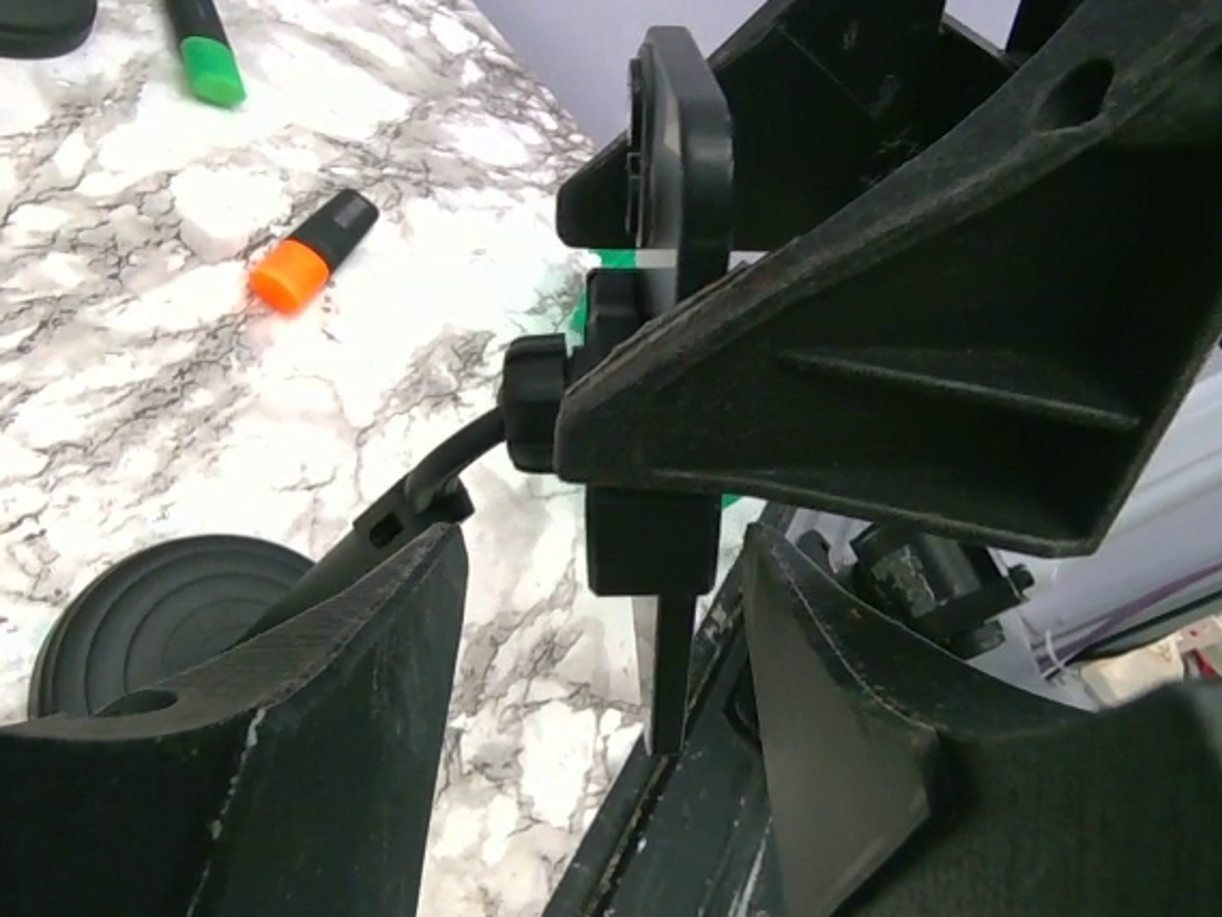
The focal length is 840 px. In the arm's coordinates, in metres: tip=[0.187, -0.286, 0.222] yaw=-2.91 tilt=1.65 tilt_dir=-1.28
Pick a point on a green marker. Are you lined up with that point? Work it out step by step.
Green marker: pixel (213, 74)
Where the gripper would land if lowered vertically: (604, 544)
Gap right in the image: about -0.135 m
Gap up in the image: about 0.350 m
Image right, in the arm's axes = (cos(yaw), sin(yaw)) = (cos(-2.91), sin(-2.91)) = (-0.973, -0.230)
Image up, in the arm's axes = (-sin(yaw), cos(yaw)) = (0.230, -0.973)
Move = gap right * image right + gap up * image up = -0.135 * (-0.973, -0.230) + 0.350 * (0.230, -0.973) = (0.212, -0.309) m
Target = tip + move = (0.187, -0.286) + (0.212, -0.309) = (0.399, -0.595) m
Distance to move = sqrt(0.212^2 + (-0.309)^2) = 0.375 m
Lined up (within 0.02 m)? 0.375 >= 0.02, so no
